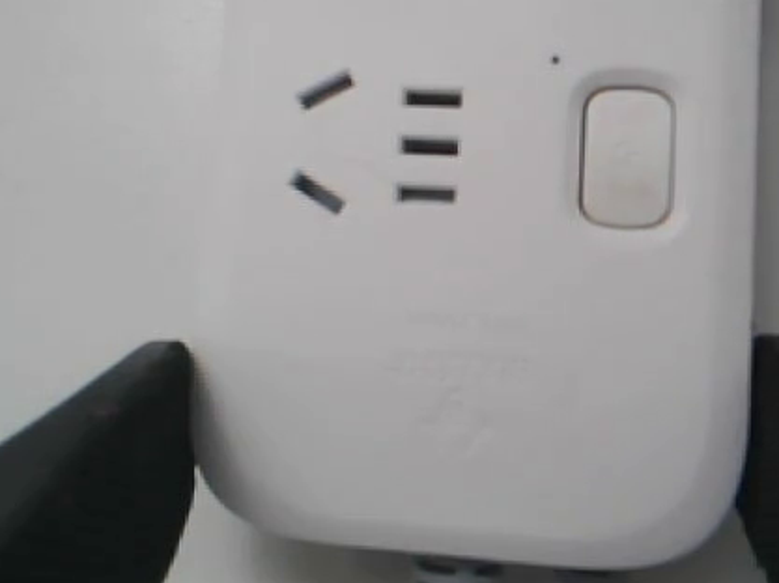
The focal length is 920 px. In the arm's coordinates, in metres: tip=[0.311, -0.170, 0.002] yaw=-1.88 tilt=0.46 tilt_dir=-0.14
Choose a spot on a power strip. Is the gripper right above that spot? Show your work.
Power strip: pixel (473, 342)
Going straight down, the gripper lands at: (472, 443)
Offset right in the image ≈ 0.001 m
Offset up in the image ≈ 0.014 m
Image right, in the arm's axes = (cos(yaw), sin(yaw)) = (cos(-1.88), sin(-1.88)) = (-0.304, -0.953)
Image up, in the arm's axes = (-sin(yaw), cos(yaw)) = (0.953, -0.304)
Move = offset right * image right + offset up * image up = 0.001 * (-0.304, -0.953) + 0.014 * (0.953, -0.304) = (0.013, -0.005) m
Goal = tip + move = (0.311, -0.170) + (0.013, -0.005) = (0.324, -0.175) m
Length of the move = sqrt(0.013^2 + (-0.005)^2) = 0.014 m
Lined up (within 0.02 m)? 0.014 < 0.02, so yes
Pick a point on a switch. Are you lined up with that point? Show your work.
Switch: pixel (626, 118)
Going straight down, the gripper lands at: (472, 443)
Offset right in the image ≈ 0.020 m
Offset up in the image ≈ 0.042 m
Image right, in the arm's axes = (cos(yaw), sin(yaw)) = (cos(-1.88), sin(-1.88)) = (-0.304, -0.953)
Image up, in the arm's axes = (-sin(yaw), cos(yaw)) = (0.953, -0.304)
Move = offset right * image right + offset up * image up = 0.020 * (-0.304, -0.953) + 0.042 * (0.953, -0.304) = (0.034, -0.032) m
Goal = tip + move = (0.311, -0.170) + (0.034, -0.032) = (0.345, -0.202) m
Length of the move = sqrt(0.034^2 + (-0.032)^2) = 0.047 m
Lined up (within 0.02 m)? 0.047 >= 0.02, so no
